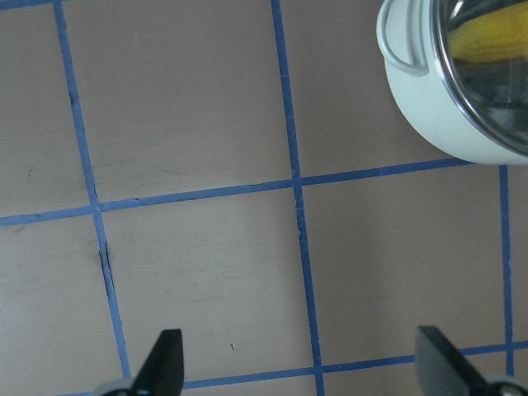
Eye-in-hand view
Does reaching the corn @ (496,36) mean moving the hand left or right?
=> right
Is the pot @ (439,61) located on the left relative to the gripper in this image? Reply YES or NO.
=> NO
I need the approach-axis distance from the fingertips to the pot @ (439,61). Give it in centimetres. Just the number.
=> 15.1
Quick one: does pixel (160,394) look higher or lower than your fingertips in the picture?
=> lower
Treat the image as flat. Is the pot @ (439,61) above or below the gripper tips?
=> above
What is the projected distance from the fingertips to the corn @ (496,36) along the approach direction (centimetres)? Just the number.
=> 21.3
